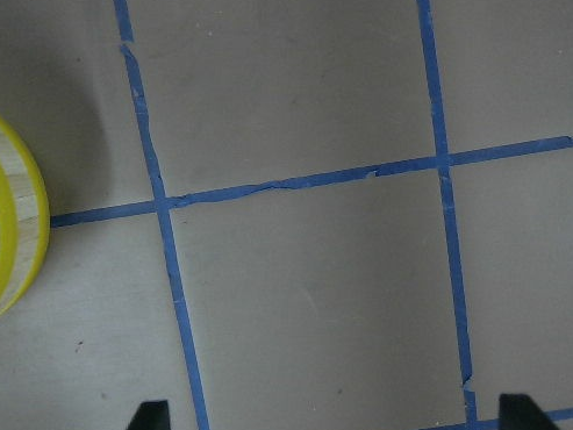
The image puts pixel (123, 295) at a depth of 46.8 cm.
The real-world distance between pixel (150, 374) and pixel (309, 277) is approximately 16.7 cm.
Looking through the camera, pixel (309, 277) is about 46.1 cm away.
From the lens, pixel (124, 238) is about 46.0 cm away.
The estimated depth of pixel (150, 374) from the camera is 47.9 cm.
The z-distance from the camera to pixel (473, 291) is 45.8 cm.
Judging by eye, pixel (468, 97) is 43.3 cm from the camera.
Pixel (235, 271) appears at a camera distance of 46.2 cm.
